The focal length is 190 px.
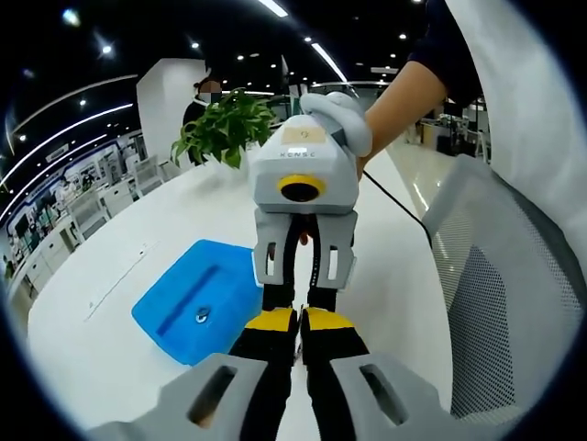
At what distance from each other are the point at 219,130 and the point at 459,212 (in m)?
0.658

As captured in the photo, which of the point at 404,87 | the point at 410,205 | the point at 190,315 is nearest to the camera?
the point at 404,87

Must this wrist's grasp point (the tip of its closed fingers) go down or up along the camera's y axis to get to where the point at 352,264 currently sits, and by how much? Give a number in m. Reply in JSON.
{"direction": "up", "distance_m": 0.025}

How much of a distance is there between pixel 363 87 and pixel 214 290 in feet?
19.819

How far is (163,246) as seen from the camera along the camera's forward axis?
367 millimetres

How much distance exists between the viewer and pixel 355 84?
4363 mm

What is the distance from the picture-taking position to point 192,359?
0.126 m

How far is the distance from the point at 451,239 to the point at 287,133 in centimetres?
32.7

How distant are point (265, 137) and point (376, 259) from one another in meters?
0.575

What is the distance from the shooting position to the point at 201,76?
2.559 m

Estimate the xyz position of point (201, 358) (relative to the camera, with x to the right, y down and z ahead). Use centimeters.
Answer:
(-9.5, 13.6, 13.8)

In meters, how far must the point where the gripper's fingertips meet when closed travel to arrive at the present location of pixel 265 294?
0.040

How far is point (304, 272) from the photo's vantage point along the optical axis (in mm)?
272

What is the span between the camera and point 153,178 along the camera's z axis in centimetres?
216.4

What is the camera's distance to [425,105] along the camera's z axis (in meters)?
0.169

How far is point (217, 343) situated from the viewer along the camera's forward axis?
16.4 centimetres

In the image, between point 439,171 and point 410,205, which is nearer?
point 410,205

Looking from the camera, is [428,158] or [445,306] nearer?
[445,306]

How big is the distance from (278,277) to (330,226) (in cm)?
5.7

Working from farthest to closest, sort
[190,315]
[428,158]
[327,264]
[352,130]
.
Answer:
1. [428,158]
2. [190,315]
3. [327,264]
4. [352,130]

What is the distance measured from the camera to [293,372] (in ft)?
0.487

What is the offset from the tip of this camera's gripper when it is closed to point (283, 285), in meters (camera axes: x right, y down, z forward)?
(-0.014, -0.009, 0.029)

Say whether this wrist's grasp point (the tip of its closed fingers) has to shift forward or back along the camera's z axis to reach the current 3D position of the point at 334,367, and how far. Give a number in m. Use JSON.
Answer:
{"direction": "back", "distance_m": 0.067}

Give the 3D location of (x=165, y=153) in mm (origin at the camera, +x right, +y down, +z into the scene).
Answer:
(-2217, -1122, 2554)

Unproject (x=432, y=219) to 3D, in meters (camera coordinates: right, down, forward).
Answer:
(0.265, -0.004, 0.315)

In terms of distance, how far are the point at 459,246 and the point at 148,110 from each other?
13.261ft

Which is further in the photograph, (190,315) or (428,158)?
(428,158)
